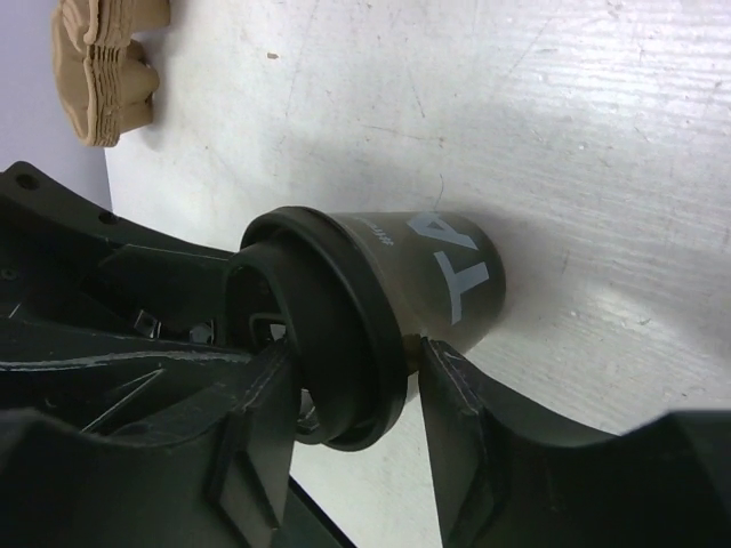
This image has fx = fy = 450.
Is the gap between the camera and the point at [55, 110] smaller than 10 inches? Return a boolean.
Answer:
False
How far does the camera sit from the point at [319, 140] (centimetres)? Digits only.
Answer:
27.7
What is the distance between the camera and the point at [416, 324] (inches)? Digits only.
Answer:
5.9
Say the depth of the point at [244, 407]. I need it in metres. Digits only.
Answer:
0.086
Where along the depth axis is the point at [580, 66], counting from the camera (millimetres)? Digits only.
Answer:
164
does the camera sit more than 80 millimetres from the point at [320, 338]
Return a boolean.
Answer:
True
